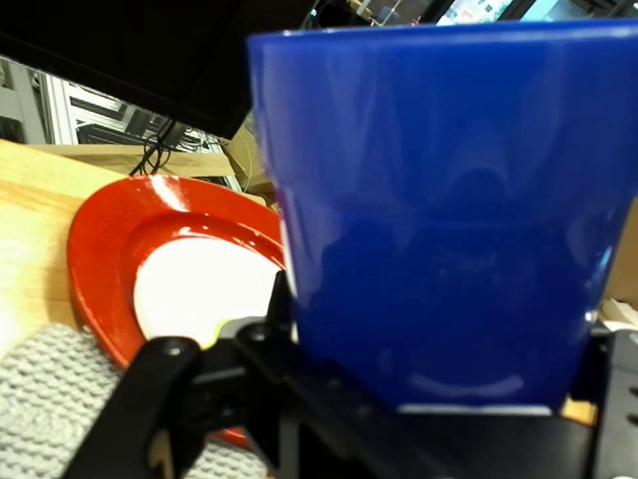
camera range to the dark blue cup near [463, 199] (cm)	7.8
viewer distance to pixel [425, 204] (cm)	8.0
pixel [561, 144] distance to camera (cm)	7.2
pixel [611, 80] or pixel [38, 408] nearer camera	pixel [611, 80]
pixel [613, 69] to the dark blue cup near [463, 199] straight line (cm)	2.7
